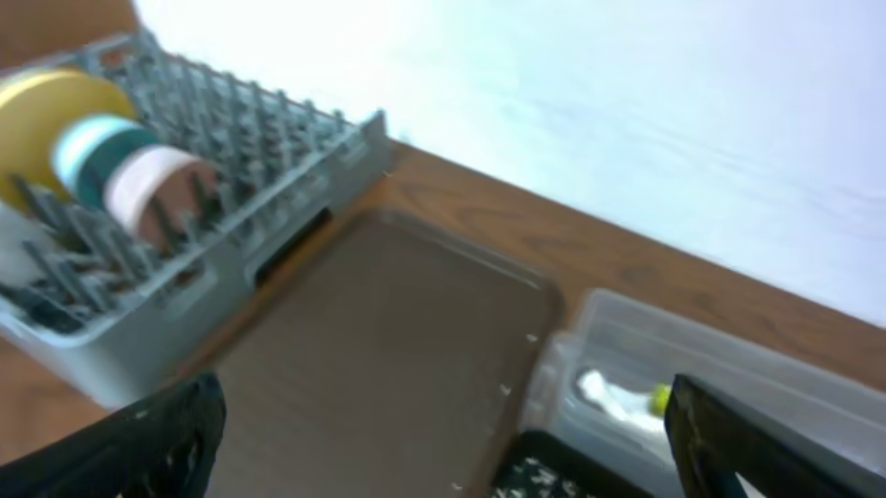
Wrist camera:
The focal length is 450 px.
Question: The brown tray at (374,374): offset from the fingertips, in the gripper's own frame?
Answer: 6.8 centimeters to the left, 23.8 centimeters down, 29.2 centimeters forward

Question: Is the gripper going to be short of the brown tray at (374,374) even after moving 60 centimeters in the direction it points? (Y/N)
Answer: N

